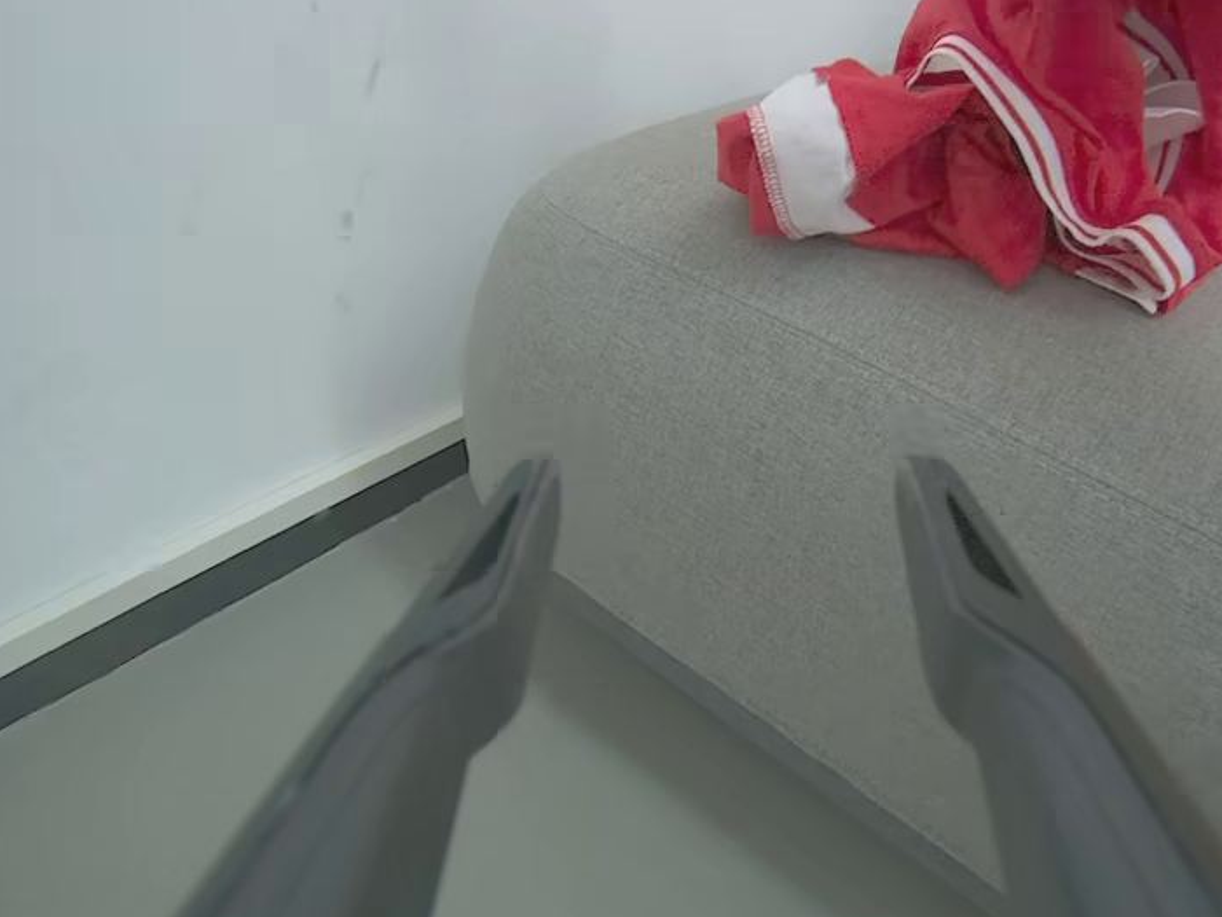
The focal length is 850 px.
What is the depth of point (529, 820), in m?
0.507
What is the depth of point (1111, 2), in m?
0.355
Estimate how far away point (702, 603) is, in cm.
45.0
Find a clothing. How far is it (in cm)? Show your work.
Location: (1058, 135)
Endpoints: (922, 2), (1191, 288)
Span in pixels = sqrt((1191 - 922)^2 + (288 - 2)^2) = 393 px
True span ≈ 17.5 cm
Depth = focal length * true span / span in pixels = 850 * 17.5 / 393 = 37.8 cm
